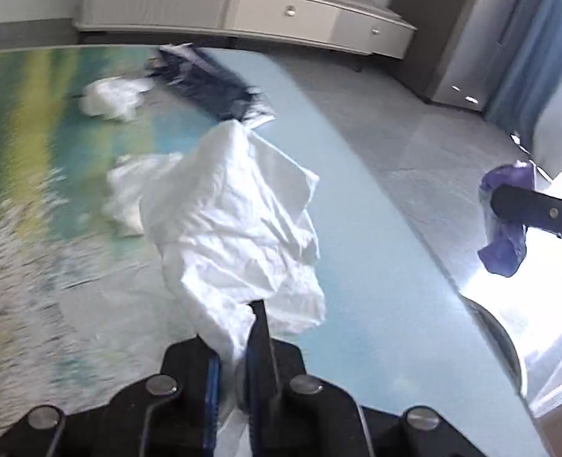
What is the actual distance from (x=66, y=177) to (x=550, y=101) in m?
2.683

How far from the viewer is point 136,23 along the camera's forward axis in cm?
132.1

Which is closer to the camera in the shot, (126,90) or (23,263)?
(23,263)

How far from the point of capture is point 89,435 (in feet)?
0.210

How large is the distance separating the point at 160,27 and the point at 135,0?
0.174 metres

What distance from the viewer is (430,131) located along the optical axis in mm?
1728

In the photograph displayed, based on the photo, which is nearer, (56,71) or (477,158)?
(56,71)

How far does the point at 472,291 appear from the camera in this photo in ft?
3.284

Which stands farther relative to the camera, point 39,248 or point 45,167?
point 45,167

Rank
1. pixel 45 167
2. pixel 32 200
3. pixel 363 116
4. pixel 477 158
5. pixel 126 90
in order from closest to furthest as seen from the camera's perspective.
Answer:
pixel 32 200 → pixel 45 167 → pixel 126 90 → pixel 363 116 → pixel 477 158

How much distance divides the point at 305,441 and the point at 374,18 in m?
2.145

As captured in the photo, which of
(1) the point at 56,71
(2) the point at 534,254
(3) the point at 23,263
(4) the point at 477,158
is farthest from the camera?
(4) the point at 477,158

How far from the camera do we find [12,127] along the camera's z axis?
9.55 inches

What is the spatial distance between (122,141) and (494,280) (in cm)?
116.1

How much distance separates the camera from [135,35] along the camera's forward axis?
149.1 cm

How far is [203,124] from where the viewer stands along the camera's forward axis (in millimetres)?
317

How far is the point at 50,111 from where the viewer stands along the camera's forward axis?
0.886 ft

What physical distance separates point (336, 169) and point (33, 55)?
350mm

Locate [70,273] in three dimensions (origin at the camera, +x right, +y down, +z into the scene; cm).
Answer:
(-11.2, 2.5, 18.1)

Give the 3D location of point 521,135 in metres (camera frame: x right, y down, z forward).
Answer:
(1.678, -0.603, 2.196)

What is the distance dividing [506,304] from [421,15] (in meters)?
1.723

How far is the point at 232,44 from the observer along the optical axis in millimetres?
1772

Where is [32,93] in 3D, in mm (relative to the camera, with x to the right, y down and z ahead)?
(-226, -124, 280)
